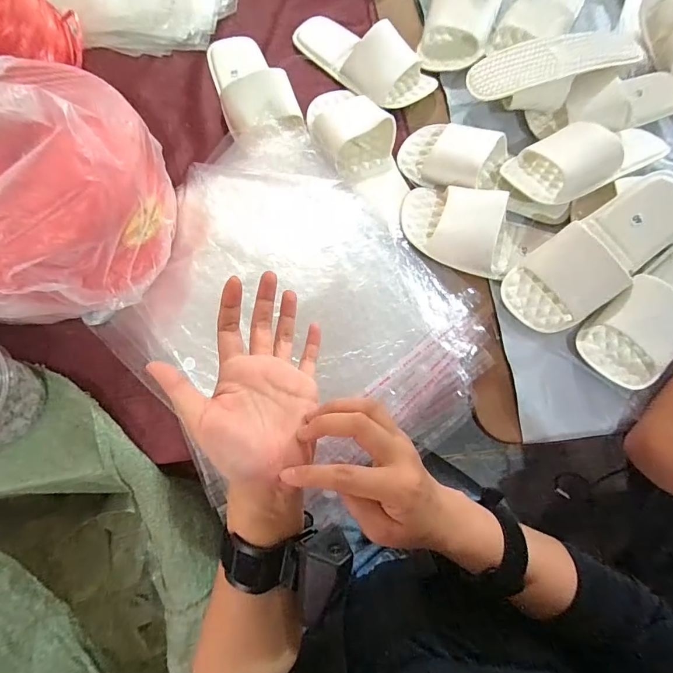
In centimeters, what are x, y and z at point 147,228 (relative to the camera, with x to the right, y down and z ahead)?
(-21.0, -11.9, 42.4)

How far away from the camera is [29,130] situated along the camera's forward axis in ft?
1.06

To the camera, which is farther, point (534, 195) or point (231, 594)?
point (534, 195)

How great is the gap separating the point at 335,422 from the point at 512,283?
320mm

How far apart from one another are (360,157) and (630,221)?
0.33 m

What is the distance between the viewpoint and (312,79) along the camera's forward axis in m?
0.56

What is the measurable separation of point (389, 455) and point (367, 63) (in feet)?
1.74

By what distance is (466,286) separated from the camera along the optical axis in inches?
18.98

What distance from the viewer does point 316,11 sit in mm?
601

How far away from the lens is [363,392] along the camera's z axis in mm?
416

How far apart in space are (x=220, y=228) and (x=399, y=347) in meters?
0.26

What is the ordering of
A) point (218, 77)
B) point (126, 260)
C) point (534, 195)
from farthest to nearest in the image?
point (218, 77) → point (534, 195) → point (126, 260)

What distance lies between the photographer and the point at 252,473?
0.834ft

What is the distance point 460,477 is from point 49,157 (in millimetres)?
566

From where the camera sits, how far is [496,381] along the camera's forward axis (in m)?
0.45

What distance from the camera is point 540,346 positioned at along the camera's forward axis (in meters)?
0.46

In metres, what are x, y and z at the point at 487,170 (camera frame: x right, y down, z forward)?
(0.201, -0.222, 0.512)

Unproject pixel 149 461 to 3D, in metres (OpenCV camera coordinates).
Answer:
(-0.203, 0.135, 0.414)

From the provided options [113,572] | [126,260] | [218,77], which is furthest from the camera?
[113,572]

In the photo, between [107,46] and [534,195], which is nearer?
[534,195]

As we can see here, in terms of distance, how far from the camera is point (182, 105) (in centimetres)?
54.6

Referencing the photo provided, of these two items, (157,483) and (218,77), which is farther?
(218,77)

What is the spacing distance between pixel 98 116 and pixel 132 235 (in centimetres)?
11.1
